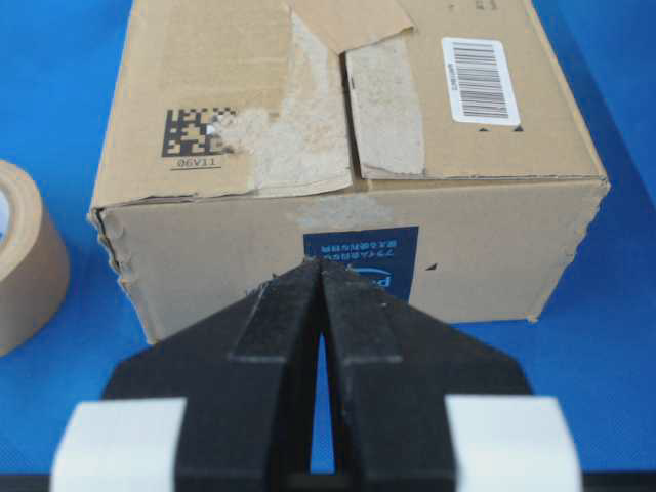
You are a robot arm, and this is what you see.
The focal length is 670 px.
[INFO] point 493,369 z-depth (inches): 3.1
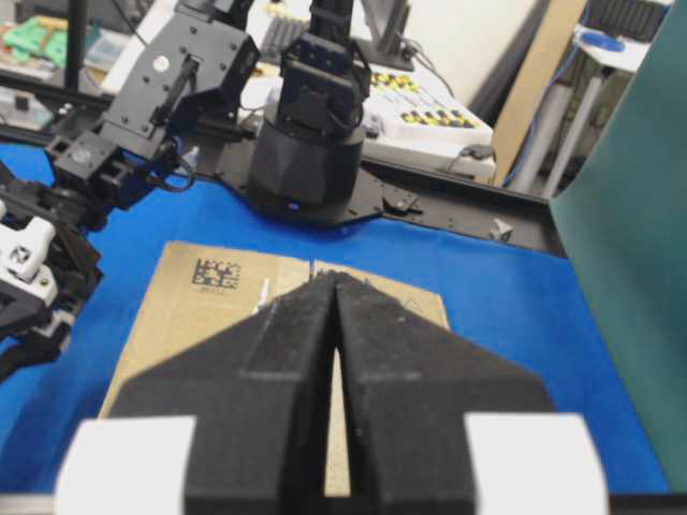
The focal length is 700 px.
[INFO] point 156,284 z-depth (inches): 17.5
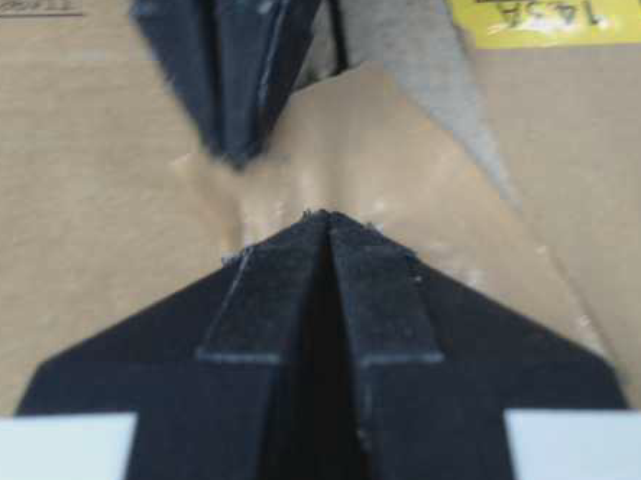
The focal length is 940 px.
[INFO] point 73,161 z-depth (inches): 7.0
